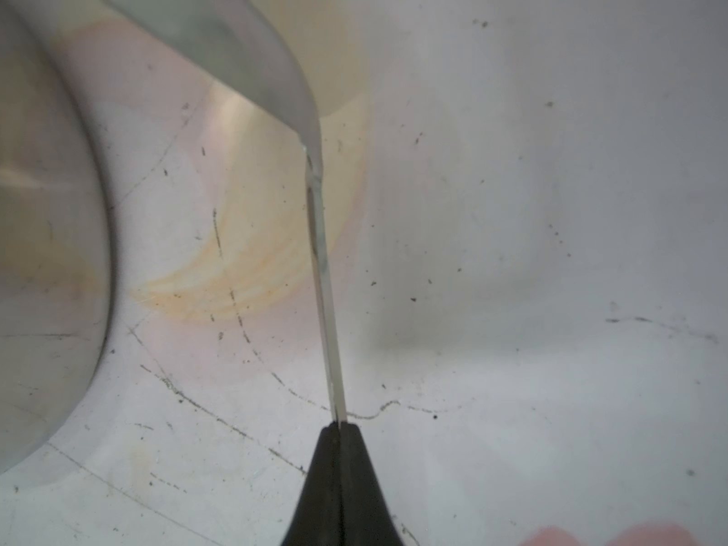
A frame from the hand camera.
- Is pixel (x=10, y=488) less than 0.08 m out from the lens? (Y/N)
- N.
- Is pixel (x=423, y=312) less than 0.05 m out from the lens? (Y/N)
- N.
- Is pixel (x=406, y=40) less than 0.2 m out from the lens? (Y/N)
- Y.
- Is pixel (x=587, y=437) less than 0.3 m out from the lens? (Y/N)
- Y.
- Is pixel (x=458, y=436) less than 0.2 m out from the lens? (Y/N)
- Y.
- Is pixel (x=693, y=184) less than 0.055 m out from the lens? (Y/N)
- N.
